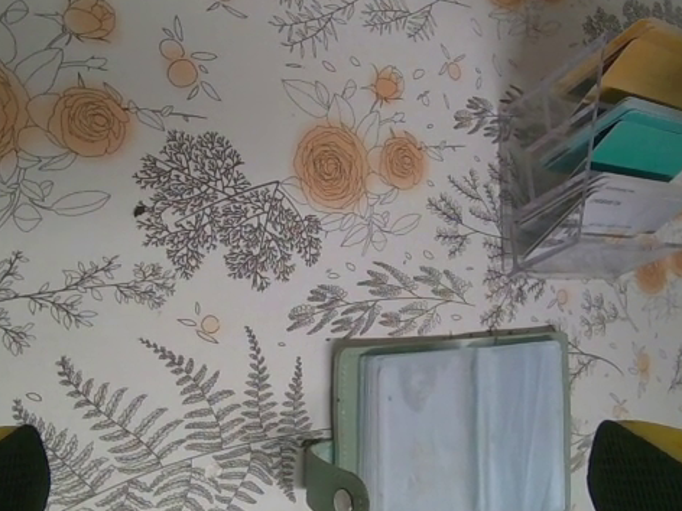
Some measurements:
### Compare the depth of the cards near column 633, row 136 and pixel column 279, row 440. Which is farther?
the cards near column 633, row 136

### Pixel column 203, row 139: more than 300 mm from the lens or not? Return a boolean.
false

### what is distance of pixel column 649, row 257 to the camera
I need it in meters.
0.344 m

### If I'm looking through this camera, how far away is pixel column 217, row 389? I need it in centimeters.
22.5 cm

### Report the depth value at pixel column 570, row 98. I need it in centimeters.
29.0 cm

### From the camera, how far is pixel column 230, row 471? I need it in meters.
0.227 m

